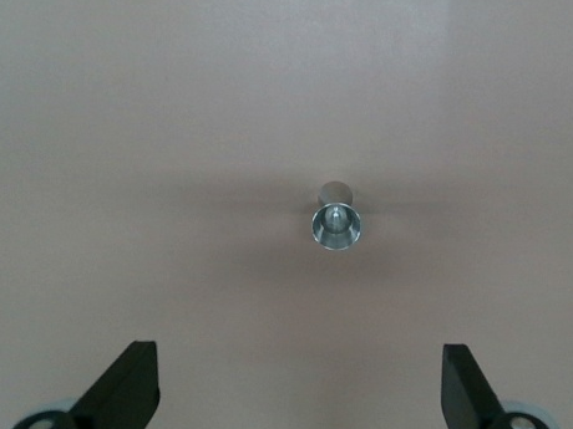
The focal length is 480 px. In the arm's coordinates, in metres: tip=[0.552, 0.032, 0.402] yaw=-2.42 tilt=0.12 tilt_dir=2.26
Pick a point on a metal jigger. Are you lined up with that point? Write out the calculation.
Metal jigger: at (339, 219)
Spot straight below the gripper: (325, 151)
Gap right in the image ≈ 0.014 m
Gap up in the image ≈ -0.055 m
Image right, in the arm's axes = (cos(yaw), sin(yaw)) = (cos(-2.42), sin(-2.42)) = (-0.751, -0.661)
Image up, in the arm's axes = (-sin(yaw), cos(yaw)) = (0.661, -0.751)
Move = gap right × image right + gap up × image up = 0.014 × (-0.751, -0.661) + (-0.055) × (0.661, -0.751) = (-0.047, 0.032) m
Goal = tip + move = (0.552, 0.032) + (-0.047, 0.032) = (0.505, 0.064) m
Distance to move = √((-0.047)² + 0.032²) = 0.057 m
Lined up (within 0.02 m)? 0.057 ≥ 0.02, so no
